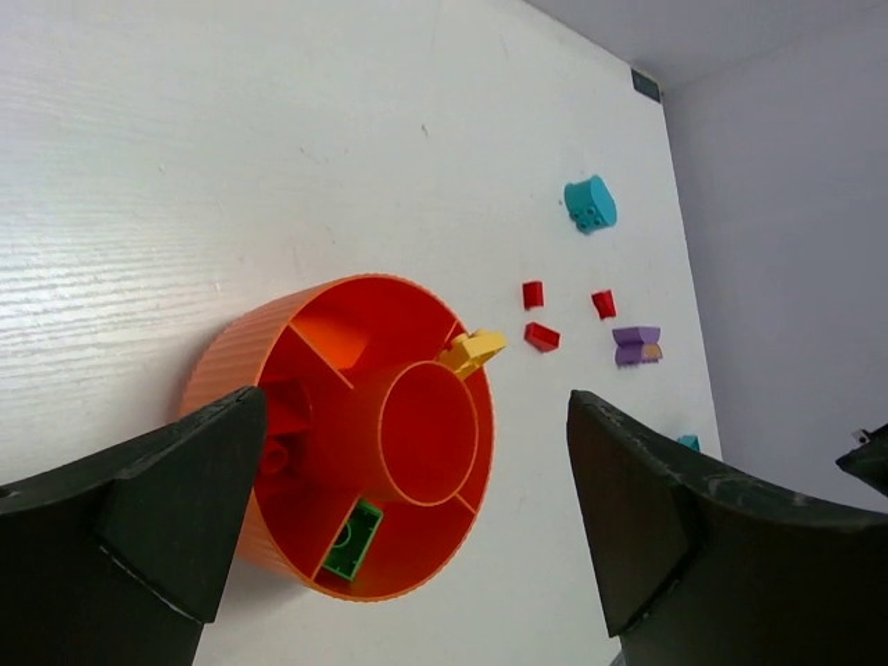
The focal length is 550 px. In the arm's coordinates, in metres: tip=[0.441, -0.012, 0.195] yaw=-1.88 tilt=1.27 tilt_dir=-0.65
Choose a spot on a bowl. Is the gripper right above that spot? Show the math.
Bowl: pixel (229, 369)
Where the gripper would land: (165, 428)
Offset right in the picture: about -0.004 m
Offset up in the picture: about 0.020 m
Picture right, in the arm's axes = (cos(yaw), sin(yaw)) = (cos(-1.88), sin(-1.88)) = (-0.304, -0.953)
Picture up, in the arm's axes = (-sin(yaw), cos(yaw)) = (0.953, -0.304)
Move = offset right * picture right + offset up * picture up = -0.004 * (-0.304, -0.953) + 0.020 * (0.953, -0.304) = (0.020, -0.002) m
New position = tip + move = (0.441, -0.012) + (0.020, -0.002) = (0.461, -0.014) m
Length of the move = sqrt(0.020^2 + (-0.002)^2) = 0.02010 m
Lined up (within 0.02 m)? 0.02010 >= 0.02, so no
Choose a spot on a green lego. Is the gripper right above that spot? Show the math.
Green lego: pixel (348, 541)
Where the gripper would land: (165, 428)
Offset right in the picture: about 0.061 m
Offset up in the picture: about -0.052 m
Picture right, in the arm's axes = (cos(yaw), sin(yaw)) = (cos(-1.88), sin(-1.88)) = (-0.304, -0.953)
Picture up, in the arm's axes = (-sin(yaw), cos(yaw)) = (0.953, -0.304)
Move = offset right * picture right + offset up * picture up = 0.061 * (-0.304, -0.953) + (-0.052) * (0.953, -0.304) = (-0.068, -0.042) m
New position = tip + move = (0.441, -0.012) + (-0.068, -0.042) = (0.373, -0.054) m
Length of the move = sqrt((-0.068)^2 + (-0.042)^2) = 0.080 m
Lined up (within 0.02 m)? 0.080 >= 0.02, so no
